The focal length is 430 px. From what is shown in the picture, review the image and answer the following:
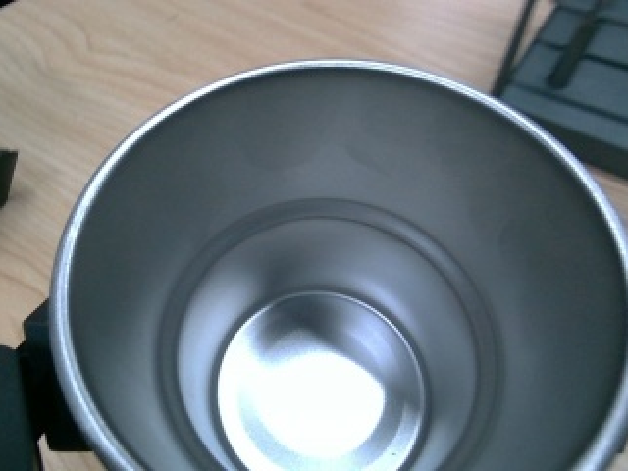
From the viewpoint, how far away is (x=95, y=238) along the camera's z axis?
5.8 cm

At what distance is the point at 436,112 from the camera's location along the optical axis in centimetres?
7.1

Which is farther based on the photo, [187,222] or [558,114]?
[558,114]

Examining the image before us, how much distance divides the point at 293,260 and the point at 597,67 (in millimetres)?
161

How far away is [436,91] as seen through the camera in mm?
68

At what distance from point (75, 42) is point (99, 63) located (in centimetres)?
3.1

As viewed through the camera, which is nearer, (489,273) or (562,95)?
(489,273)

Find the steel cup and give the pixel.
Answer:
(344, 285)

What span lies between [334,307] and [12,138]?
0.601ft

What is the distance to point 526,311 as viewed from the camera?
0.068 meters

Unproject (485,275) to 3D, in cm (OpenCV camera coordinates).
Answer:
(3.0, 0.7, 7.7)

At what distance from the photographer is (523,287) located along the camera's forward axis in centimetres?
6.9

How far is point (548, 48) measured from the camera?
188mm

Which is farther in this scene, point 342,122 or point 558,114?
point 558,114

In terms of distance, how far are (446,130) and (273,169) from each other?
32mm

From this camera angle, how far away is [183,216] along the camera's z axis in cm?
7.8

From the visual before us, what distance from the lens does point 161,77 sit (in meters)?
0.215

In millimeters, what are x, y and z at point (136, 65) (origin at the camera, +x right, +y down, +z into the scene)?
(-95, -91, 221)
